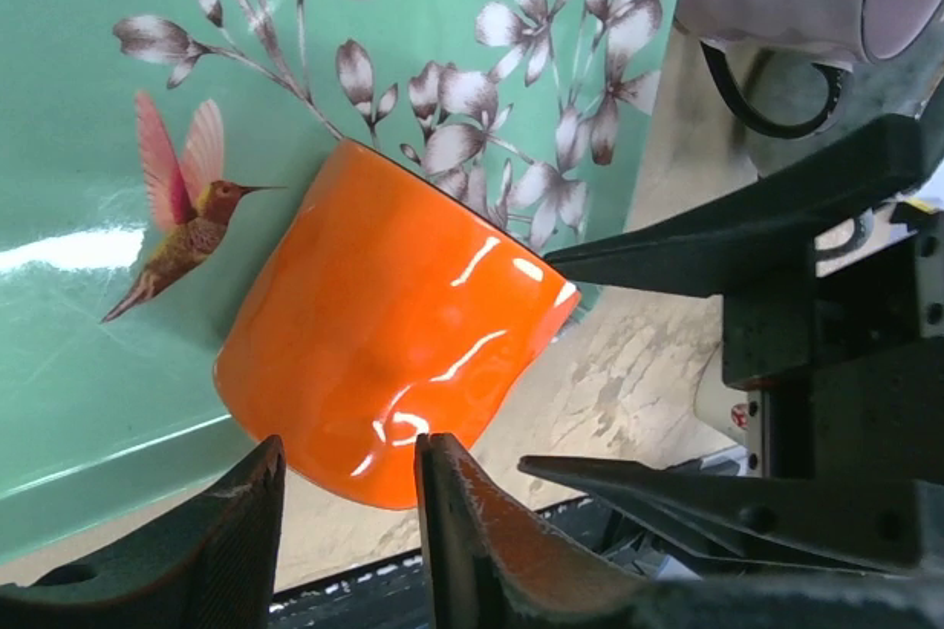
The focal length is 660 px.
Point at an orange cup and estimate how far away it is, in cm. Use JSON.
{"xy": [404, 309], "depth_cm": 16.9}
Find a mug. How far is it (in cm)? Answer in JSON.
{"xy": [845, 11], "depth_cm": 23.4}
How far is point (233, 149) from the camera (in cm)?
20.1
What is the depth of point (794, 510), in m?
0.178
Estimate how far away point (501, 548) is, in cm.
8.3
